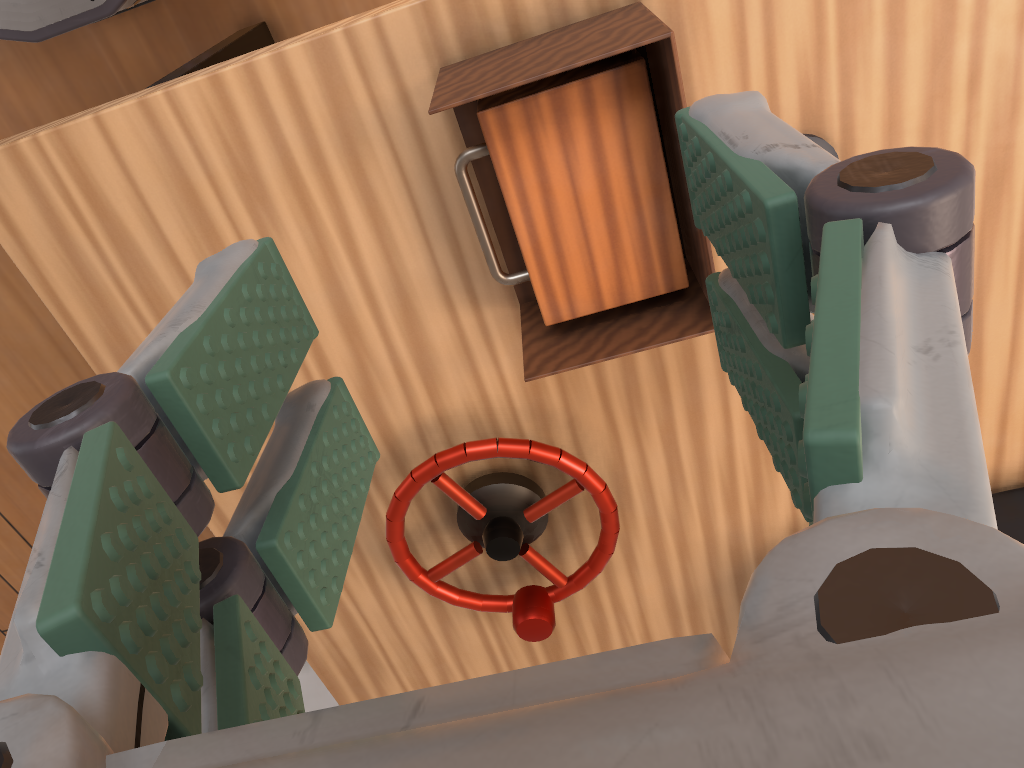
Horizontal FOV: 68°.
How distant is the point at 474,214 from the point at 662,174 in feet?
0.483

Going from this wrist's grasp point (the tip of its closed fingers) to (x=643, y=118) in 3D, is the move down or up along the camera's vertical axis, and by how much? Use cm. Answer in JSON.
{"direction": "up", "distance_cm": 17.9}

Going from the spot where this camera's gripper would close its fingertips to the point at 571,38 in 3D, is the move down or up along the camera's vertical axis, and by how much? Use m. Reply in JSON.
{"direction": "up", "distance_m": 0.236}

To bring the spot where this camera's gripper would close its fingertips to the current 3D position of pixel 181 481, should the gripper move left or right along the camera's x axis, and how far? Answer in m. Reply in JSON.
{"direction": "left", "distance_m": 0.042}

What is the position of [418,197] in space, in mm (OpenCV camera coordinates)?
(-80, -160, 655)

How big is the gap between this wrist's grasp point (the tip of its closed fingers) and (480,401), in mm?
648

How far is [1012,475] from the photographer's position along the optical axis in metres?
0.845

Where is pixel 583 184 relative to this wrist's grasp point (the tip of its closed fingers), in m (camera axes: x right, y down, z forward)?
(0.053, -0.139, 0.432)

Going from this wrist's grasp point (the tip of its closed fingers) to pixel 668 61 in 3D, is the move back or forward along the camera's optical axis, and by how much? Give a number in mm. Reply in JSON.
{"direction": "forward", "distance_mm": 369}

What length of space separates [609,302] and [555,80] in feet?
0.572

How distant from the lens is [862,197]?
0.076 meters

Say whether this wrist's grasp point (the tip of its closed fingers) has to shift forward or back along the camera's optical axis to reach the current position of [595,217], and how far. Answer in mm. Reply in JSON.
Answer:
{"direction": "forward", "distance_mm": 447}

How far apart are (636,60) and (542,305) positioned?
194 mm

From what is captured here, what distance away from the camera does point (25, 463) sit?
0.089m

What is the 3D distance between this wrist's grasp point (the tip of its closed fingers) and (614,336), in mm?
497

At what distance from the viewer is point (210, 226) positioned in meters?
0.666

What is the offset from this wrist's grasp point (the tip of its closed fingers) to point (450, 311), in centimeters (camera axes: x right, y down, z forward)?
(-5.7, -6.1, 58.8)

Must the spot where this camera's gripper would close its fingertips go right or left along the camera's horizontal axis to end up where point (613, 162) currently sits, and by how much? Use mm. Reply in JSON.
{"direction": "right", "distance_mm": 74}

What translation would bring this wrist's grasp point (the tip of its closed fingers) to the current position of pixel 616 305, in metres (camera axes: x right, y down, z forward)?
(0.085, -0.056, 0.489)

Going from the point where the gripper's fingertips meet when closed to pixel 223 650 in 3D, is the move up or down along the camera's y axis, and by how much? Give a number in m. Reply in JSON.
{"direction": "down", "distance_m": 0.041}
